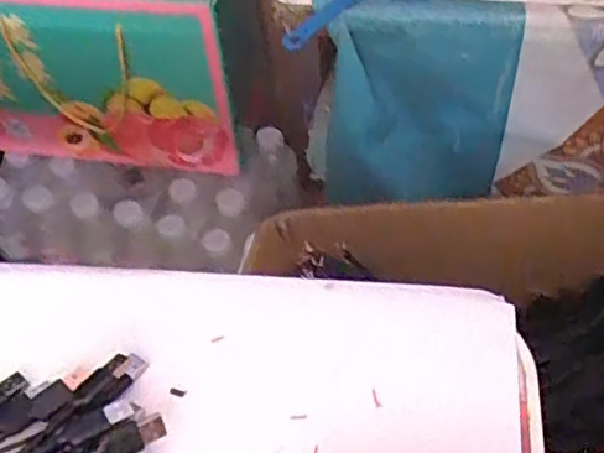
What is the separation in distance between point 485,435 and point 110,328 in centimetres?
21.2

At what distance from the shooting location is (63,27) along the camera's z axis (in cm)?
73.8

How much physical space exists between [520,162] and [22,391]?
0.480 metres

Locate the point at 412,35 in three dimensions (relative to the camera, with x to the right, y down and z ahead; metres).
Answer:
(0.087, -0.149, 0.564)

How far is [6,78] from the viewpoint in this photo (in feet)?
2.662

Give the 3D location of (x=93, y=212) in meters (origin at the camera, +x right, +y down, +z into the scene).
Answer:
(-0.239, -0.017, 0.857)

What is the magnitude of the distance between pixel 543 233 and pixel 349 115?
231 millimetres

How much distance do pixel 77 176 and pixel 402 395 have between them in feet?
2.009

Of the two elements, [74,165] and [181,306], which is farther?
[74,165]

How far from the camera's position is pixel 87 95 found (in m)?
0.808

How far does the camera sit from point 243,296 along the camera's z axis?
0.436m

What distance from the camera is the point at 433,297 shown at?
425 millimetres

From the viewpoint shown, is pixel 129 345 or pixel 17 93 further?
pixel 17 93

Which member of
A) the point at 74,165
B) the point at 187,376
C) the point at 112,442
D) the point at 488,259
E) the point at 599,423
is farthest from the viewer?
the point at 74,165

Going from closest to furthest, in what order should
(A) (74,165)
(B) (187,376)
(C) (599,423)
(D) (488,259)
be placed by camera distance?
1. (B) (187,376)
2. (C) (599,423)
3. (D) (488,259)
4. (A) (74,165)

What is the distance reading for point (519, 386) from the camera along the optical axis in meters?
0.385

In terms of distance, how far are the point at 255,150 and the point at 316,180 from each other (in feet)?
0.388

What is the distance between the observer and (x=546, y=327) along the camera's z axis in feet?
2.251

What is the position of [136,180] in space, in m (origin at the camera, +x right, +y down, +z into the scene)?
(-0.226, -0.064, 1.021)

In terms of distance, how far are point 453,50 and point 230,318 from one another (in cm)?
28.8

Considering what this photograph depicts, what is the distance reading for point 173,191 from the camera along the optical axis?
0.874 m

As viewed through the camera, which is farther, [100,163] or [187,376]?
[100,163]

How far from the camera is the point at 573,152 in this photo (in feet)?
2.139
